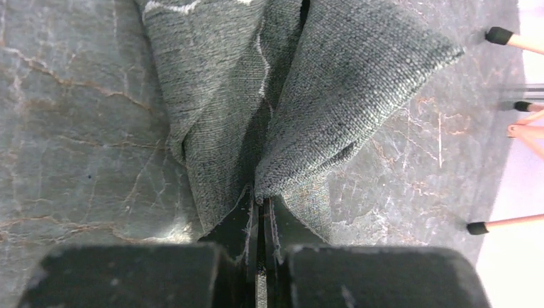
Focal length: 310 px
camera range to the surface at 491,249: 603 mm
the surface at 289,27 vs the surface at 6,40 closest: the surface at 6,40
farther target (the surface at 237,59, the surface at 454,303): the surface at 237,59
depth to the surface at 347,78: 102 mm
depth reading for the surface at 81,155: 109 mm
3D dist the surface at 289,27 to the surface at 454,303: 117 mm
